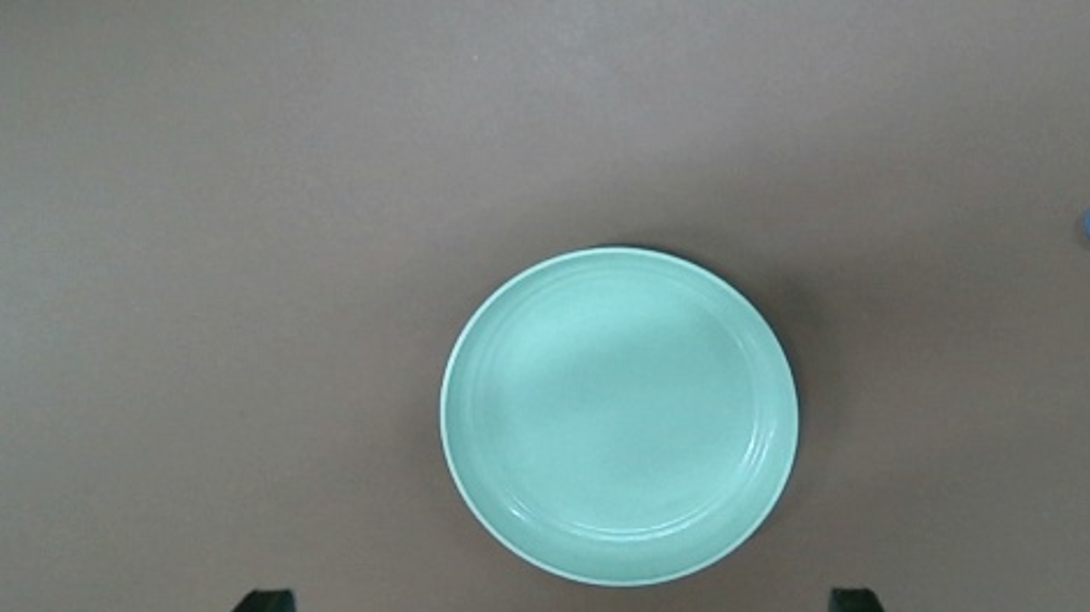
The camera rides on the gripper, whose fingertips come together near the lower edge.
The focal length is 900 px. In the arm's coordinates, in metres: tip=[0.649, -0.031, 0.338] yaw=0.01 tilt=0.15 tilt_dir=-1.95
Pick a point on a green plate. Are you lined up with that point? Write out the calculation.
Green plate: pixel (622, 411)
Going straight down, the gripper lands at: (636, 250)
Offset right in the picture ≈ -0.010 m
Offset up in the picture ≈ -0.096 m
Picture right, in the arm's axes = (cos(yaw), sin(yaw)) = (cos(0.01), sin(0.01)) = (1.000, 0.010)
Picture up, in the arm's axes = (-sin(yaw), cos(yaw)) = (-0.010, 1.000)
Move = offset right × picture right + offset up × picture up = -0.010 × (1.000, 0.010) + (-0.096) × (-0.010, 1.000) = (-0.009, -0.096) m
Goal = tip + move = (0.649, -0.031) + (-0.009, -0.096) = (0.640, -0.127) m
Distance to move = √((-0.009)² + (-0.096)²) = 0.096 m
Lined up (within 0.02 m)? 0.096 ≥ 0.02, so no
